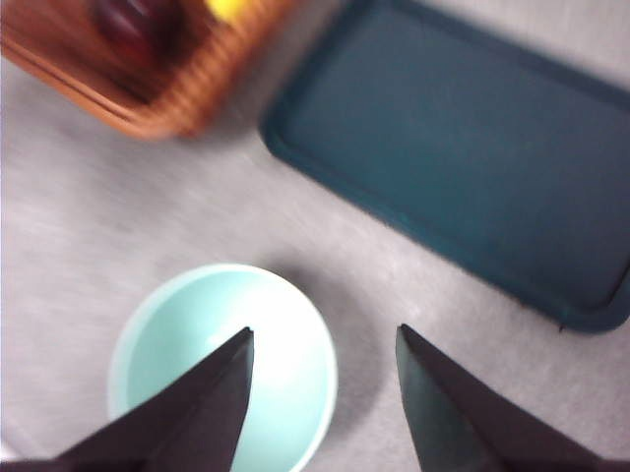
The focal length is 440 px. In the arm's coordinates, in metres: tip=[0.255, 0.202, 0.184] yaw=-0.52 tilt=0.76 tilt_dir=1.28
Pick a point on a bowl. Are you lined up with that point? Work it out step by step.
Bowl: pixel (285, 359)
Where the gripper would land, going straight down: (376, 376)
Gap right in the picture ≈ -0.057 m
Gap up in the picture ≈ 0.010 m
Picture right, in the arm's axes = (cos(yaw), sin(yaw)) = (cos(-0.52), sin(-0.52)) = (0.868, -0.497)
Picture up, in the arm's axes = (-sin(yaw), cos(yaw)) = (0.497, 0.868)
Move = gap right × picture right + gap up × picture up = -0.057 × (0.868, -0.497) + 0.010 × (0.497, 0.868) = (-0.045, 0.037) m
Goal = tip + move = (0.255, 0.202) + (-0.045, 0.037) = (0.210, 0.239) m
Distance to move = √((-0.045)² + 0.037²) = 0.058 m
Lined up (within 0.02 m)? 0.058 ≥ 0.02, so no
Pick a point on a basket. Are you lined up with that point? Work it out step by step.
Basket: pixel (148, 94)
Where the gripper would land, going straight down: (376, 376)
Gap right in the picture ≈ -0.168 m
Gap up in the picture ≈ 0.208 m
Picture right, in the arm's axes = (cos(yaw), sin(yaw)) = (cos(-0.52), sin(-0.52)) = (0.868, -0.497)
Picture up, in the arm's axes = (-sin(yaw), cos(yaw)) = (0.497, 0.868)
Move = gap right × picture right + gap up × picture up = -0.168 × (0.868, -0.497) + 0.208 × (0.497, 0.868) = (-0.042, 0.264) m
Goal = tip + move = (0.255, 0.202) + (-0.042, 0.264) = (0.213, 0.466) m
Distance to move = √((-0.042)² + 0.264²) = 0.267 m
Lined up (within 0.02 m)? 0.267 ≥ 0.02, so no
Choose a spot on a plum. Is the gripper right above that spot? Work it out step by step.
Plum: pixel (132, 21)
Where the gripper would land, going straight down: (376, 376)
Gap right in the picture ≈ -0.157 m
Gap up in the picture ≈ 0.236 m
Picture right, in the arm's axes = (cos(yaw), sin(yaw)) = (cos(-0.52), sin(-0.52)) = (0.868, -0.497)
Picture up, in the arm's axes = (-sin(yaw), cos(yaw)) = (0.497, 0.868)
Move = gap right × picture right + gap up × picture up = -0.157 × (0.868, -0.497) + 0.236 × (0.497, 0.868) = (-0.019, 0.283) m
Goal = tip + move = (0.255, 0.202) + (-0.019, 0.283) = (0.236, 0.485) m
Distance to move = √((-0.019)² + 0.283²) = 0.284 m
Lined up (within 0.02 m)? 0.284 ≥ 0.02, so no
